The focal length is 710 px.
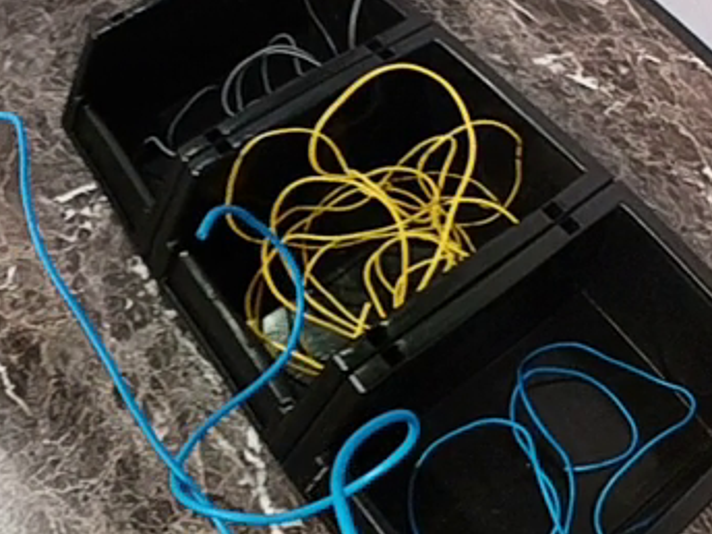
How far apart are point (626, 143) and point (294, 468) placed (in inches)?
10.37

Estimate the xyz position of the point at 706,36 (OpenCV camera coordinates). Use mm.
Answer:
(250, -166, 448)

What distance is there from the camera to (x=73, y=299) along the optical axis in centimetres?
36.1

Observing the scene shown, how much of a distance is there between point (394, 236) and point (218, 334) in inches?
4.01

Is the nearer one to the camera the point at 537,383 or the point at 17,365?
the point at 537,383

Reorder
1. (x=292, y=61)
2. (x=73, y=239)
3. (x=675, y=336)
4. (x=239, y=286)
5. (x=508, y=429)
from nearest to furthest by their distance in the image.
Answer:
(x=675, y=336)
(x=508, y=429)
(x=239, y=286)
(x=73, y=239)
(x=292, y=61)

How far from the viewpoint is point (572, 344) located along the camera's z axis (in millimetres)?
327

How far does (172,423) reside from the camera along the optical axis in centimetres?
32.7

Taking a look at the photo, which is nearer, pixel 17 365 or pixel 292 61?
pixel 17 365

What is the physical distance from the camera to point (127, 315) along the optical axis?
0.36 metres

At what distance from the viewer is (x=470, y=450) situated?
0.31 metres

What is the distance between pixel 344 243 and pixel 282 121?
78 millimetres

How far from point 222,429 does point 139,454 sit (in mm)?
43

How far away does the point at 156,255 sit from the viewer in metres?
0.33

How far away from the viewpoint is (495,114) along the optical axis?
31.8cm

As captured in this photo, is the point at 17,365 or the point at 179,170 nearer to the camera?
the point at 179,170

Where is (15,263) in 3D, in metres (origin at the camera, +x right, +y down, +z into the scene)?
(-0.196, -0.002, 0.377)

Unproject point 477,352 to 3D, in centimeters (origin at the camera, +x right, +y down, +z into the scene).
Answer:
(5.2, 3.7, 29.8)

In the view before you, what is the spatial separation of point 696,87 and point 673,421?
0.730 ft

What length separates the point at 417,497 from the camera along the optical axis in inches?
11.82

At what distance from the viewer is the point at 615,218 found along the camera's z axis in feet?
0.94

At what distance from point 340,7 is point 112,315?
0.684ft

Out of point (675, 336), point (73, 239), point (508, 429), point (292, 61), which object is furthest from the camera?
point (292, 61)
